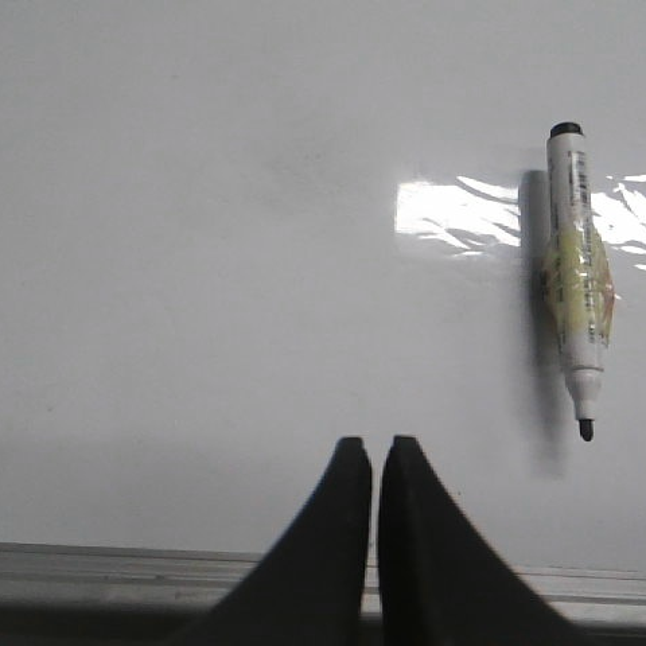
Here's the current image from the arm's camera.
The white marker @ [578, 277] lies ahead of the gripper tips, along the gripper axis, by 14.7 cm.
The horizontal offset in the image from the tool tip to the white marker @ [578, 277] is 7.9 cm to the right.
